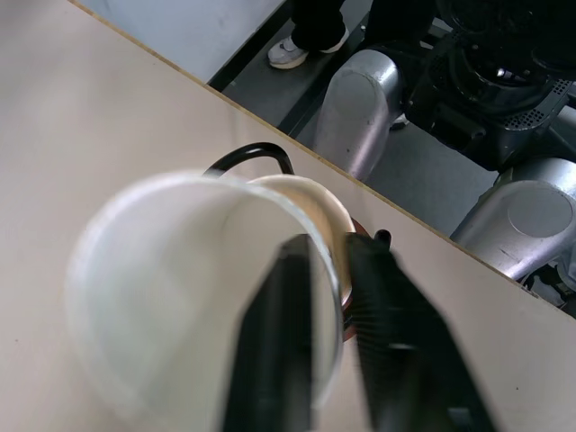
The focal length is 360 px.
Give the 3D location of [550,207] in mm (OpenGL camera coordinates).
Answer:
(285, 11, -383)

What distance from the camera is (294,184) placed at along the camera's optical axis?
12.0cm

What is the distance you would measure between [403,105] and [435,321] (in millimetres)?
400

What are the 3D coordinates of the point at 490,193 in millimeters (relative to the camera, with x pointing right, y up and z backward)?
(248, 29, -433)

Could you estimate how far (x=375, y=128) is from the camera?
0.422 m

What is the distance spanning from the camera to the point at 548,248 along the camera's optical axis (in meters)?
0.398

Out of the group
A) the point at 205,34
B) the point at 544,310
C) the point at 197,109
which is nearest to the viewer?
the point at 544,310

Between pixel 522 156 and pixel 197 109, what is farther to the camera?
pixel 522 156

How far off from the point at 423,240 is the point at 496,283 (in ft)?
0.182

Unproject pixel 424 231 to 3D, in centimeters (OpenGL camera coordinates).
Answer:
(9.8, -1.0, -25.6)

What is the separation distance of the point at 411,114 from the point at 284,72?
2.495 ft

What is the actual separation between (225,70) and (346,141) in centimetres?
75.1

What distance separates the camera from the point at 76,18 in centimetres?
35.9

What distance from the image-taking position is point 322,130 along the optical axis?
455mm

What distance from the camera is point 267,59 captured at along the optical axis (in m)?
1.114

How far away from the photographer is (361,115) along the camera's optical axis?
1.373 ft

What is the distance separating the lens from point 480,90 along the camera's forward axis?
1.197 feet

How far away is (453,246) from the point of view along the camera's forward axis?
0.824ft

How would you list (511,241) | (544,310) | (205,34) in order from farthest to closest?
(205,34) → (511,241) → (544,310)

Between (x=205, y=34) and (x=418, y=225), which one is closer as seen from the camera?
(x=418, y=225)

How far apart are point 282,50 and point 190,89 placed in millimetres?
857

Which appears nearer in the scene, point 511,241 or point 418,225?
point 418,225

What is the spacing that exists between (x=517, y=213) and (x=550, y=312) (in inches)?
7.72
